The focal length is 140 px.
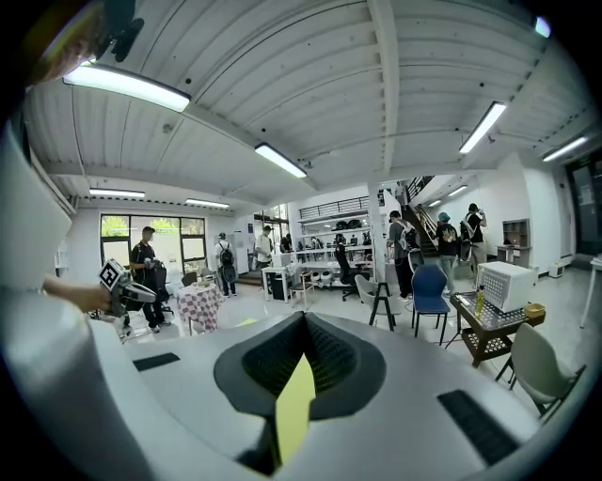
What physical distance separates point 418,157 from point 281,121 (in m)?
3.838

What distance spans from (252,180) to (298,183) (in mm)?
1573

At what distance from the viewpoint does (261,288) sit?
203.99 inches

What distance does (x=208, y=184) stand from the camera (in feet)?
12.486

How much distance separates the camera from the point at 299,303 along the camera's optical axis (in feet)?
11.662

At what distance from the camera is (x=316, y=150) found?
9.881 ft

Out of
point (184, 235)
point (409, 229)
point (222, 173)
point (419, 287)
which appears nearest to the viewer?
point (419, 287)

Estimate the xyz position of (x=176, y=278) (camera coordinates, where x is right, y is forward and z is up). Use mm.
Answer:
(-4821, 4443, -1390)

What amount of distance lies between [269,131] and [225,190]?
9.579 feet

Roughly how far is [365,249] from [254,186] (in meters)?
4.166

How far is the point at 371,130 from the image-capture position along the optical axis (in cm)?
230.6

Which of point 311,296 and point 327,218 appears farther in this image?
point 327,218

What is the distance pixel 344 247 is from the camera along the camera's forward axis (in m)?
3.763

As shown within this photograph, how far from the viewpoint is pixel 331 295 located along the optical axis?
3.853m

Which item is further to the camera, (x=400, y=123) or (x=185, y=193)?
(x=185, y=193)

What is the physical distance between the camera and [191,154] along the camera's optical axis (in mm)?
2323

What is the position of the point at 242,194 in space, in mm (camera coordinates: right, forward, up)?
(-2201, 5001, 1780)

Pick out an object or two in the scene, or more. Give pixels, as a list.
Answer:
- tablecloth (293,409)
